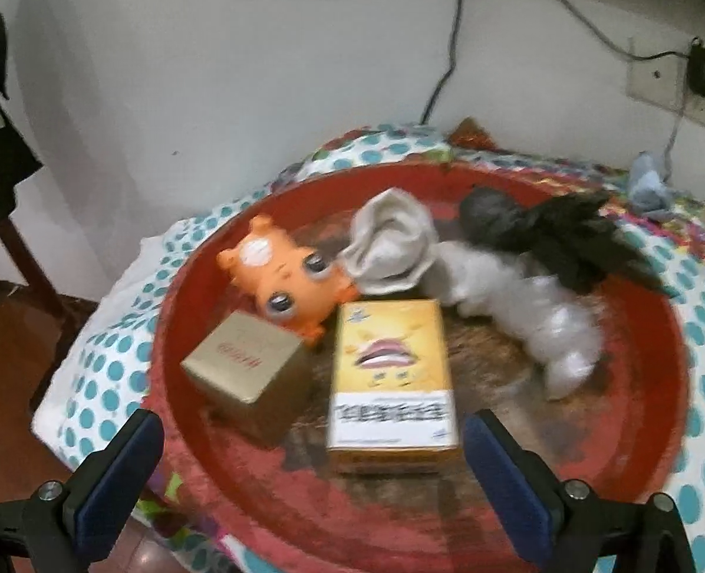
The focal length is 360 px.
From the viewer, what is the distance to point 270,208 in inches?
11.29

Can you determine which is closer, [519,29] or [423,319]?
[423,319]

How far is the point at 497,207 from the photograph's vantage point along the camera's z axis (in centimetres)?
20.1

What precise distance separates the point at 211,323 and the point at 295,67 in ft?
1.308

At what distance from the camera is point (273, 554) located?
0.303 ft

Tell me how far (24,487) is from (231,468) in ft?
3.838

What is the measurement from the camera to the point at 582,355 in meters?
0.156

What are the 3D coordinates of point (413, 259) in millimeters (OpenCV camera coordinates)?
(35, -15, 207)

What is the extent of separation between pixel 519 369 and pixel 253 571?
0.170 m

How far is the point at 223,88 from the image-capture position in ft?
1.589

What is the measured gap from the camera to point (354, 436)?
5.30 inches

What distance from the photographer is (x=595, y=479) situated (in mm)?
129

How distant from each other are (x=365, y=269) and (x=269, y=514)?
14.1 cm

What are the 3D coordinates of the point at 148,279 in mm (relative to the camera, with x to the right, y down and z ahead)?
(-331, -15, 528)

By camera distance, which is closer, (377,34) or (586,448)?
(586,448)

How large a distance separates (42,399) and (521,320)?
57.1cm

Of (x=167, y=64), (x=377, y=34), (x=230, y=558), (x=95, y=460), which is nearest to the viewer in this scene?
(x=95, y=460)

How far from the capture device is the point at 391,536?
0.412 ft

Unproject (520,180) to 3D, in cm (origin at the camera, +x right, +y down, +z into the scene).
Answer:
(14.6, -9.2, 28.0)

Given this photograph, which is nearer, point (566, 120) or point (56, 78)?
point (566, 120)

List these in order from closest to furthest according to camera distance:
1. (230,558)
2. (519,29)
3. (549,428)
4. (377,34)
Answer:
1. (230,558)
2. (549,428)
3. (519,29)
4. (377,34)

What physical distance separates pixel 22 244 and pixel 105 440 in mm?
674

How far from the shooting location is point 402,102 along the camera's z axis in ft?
1.462
